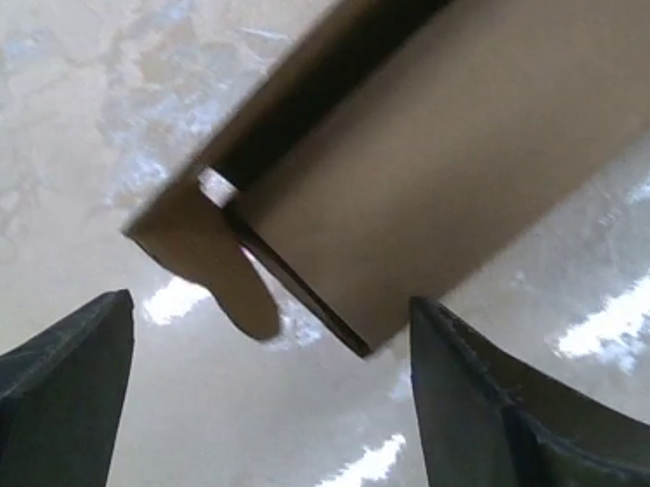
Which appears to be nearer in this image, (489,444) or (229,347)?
(489,444)

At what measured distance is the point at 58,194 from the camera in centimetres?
28.1

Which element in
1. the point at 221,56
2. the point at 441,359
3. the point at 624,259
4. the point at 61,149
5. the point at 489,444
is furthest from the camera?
the point at 61,149

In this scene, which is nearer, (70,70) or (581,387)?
(581,387)

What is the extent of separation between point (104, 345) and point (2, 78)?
0.20m

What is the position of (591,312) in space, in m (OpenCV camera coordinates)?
(0.092, 0.024, 0.236)

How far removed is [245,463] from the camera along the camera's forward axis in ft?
0.89

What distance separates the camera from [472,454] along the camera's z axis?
0.10m

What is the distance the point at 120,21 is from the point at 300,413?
172mm

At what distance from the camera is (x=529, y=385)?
0.10 m

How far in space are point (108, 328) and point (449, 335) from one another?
0.210 ft

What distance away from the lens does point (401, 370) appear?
0.25 m

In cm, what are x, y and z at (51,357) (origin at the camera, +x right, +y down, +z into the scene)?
(-4.2, 1.8, 10.4)

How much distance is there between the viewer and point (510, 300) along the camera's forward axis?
0.24m

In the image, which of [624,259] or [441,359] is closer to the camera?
[441,359]

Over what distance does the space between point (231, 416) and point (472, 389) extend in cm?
19.1

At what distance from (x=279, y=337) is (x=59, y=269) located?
0.10 m

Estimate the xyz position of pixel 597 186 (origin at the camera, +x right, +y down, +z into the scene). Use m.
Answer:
(0.093, -0.020, 0.231)

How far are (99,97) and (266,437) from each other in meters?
0.15

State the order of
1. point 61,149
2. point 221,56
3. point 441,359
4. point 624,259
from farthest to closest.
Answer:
1. point 61,149
2. point 221,56
3. point 624,259
4. point 441,359

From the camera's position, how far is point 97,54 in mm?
271

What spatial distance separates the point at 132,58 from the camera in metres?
0.27

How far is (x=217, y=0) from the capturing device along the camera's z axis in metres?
0.26
